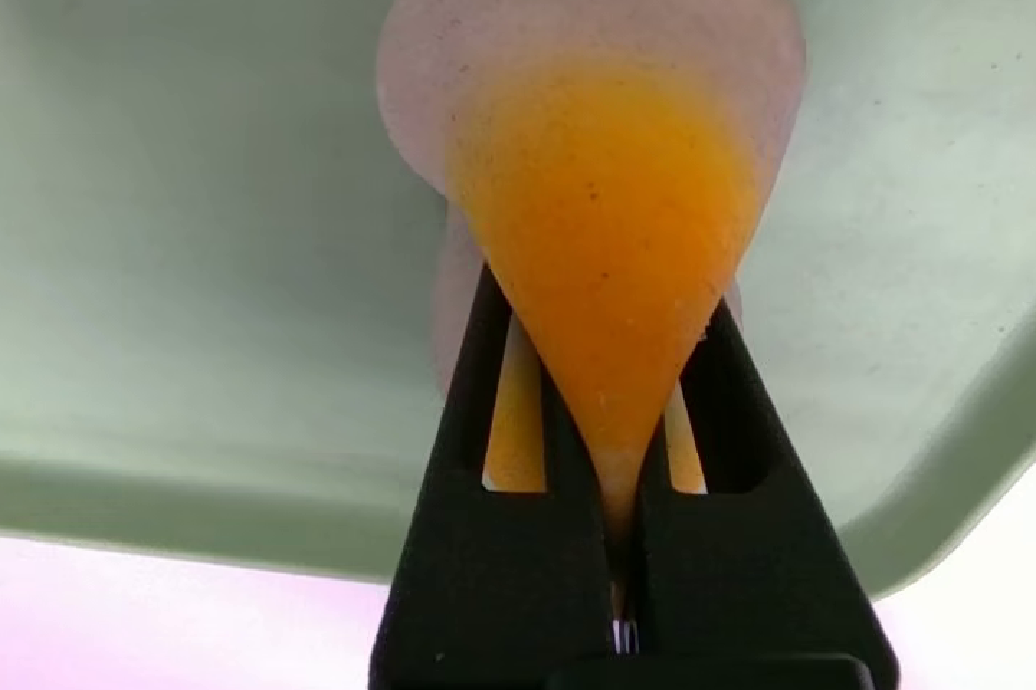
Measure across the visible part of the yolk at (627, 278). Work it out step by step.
Real size ≈ 2.4 cm
Endpoints: (524, 325), (756, 220)
Apparent size = √((756 - 524)² + (325 - 220)²) = 255 px
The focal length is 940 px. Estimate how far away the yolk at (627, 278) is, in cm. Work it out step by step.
Distance from the camera = focal length × real size / apparent size = 940 × 2.4 / 255 = 8.8 cm
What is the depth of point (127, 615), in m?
0.210
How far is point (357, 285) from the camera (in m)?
0.145
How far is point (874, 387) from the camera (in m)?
0.158
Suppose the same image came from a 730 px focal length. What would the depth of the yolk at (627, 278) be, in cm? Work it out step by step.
Distance from the camera = focal length × real size / apparent size = 730 × 2.4 / 255 = 6.9 cm
